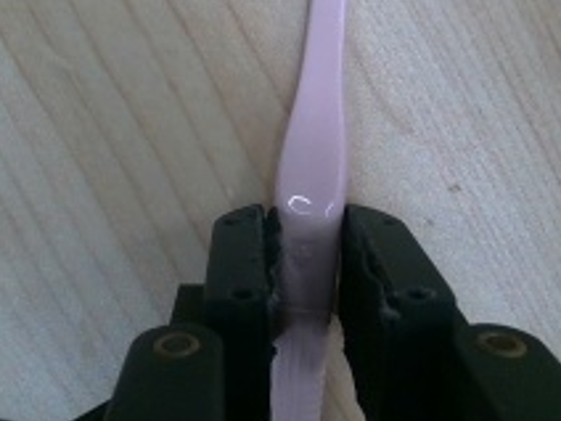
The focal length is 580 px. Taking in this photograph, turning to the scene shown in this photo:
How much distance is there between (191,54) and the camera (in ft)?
0.337

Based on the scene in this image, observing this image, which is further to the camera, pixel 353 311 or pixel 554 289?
pixel 554 289

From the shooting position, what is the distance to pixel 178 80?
0.340 feet

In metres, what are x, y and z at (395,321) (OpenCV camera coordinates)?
(0.014, 0.013, 0.070)

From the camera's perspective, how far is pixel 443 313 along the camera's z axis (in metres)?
0.070

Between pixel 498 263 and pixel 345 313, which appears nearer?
pixel 345 313

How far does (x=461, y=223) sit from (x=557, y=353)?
0.108 feet

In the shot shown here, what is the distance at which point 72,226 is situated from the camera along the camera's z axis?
0.107 meters

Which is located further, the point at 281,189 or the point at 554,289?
the point at 554,289

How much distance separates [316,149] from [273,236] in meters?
0.018

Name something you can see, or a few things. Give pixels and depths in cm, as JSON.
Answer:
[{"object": "pink toothbrush", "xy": [316, 107], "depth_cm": 10.3}]

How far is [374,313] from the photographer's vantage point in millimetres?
75

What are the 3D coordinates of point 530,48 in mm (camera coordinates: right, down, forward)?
(44, -29, 104)

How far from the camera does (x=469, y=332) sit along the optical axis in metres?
0.071

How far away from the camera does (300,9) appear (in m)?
0.102

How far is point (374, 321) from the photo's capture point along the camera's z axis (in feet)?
0.245

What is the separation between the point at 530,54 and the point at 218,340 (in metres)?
0.076
